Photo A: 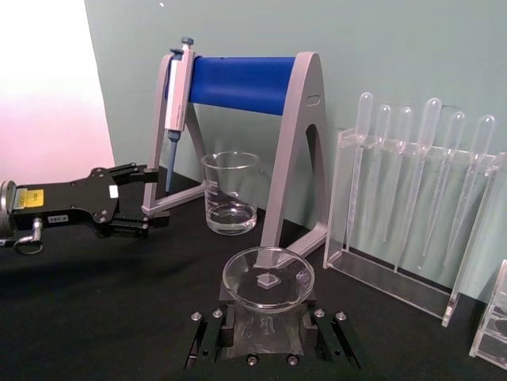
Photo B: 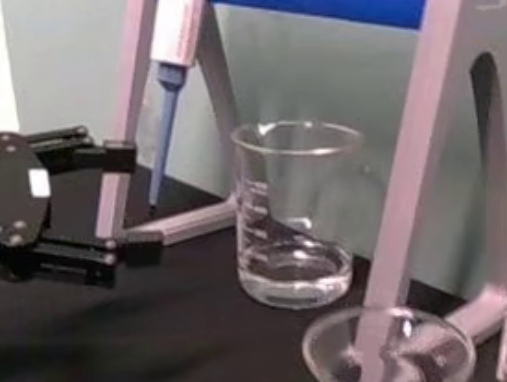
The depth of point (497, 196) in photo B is 45 cm.
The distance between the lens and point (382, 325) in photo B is 20 cm.
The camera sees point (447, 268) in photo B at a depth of 54 cm.
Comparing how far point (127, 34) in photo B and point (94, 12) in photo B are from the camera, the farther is point (94, 12) in photo B.
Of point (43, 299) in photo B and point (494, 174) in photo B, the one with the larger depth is point (43, 299) in photo B.
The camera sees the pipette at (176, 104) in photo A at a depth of 47 cm.
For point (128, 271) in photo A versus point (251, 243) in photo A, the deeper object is point (251, 243) in photo A.
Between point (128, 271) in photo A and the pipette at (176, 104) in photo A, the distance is 25 cm.
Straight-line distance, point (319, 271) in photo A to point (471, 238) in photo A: 18 cm.
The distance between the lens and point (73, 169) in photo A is 98 cm.
